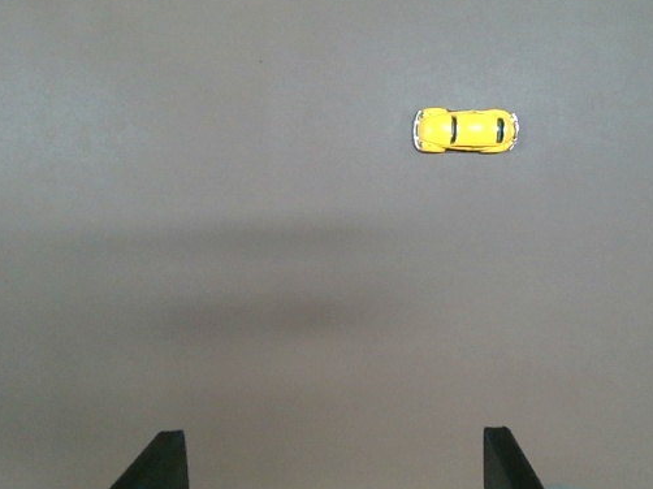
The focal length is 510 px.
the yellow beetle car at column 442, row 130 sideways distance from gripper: right by 9 cm
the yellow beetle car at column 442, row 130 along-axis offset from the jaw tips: 38 cm
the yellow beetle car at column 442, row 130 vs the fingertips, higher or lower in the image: higher
